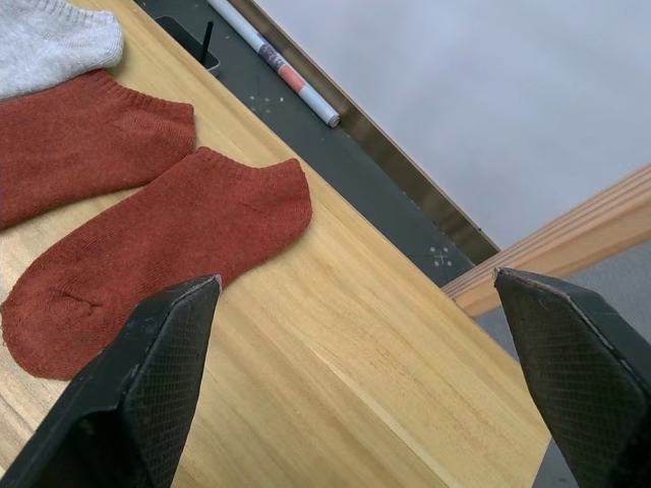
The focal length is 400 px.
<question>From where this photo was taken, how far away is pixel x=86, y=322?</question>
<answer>19.9cm</answer>
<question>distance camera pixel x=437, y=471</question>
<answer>22.2cm</answer>
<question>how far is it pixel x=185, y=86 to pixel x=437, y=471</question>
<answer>31.3cm</answer>
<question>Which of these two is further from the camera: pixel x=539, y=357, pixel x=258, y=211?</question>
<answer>pixel x=258, y=211</answer>
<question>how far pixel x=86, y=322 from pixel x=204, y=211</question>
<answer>9.4cm</answer>
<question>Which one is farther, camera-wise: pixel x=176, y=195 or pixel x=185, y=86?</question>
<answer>pixel x=185, y=86</answer>
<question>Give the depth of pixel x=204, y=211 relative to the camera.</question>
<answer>25.6cm</answer>
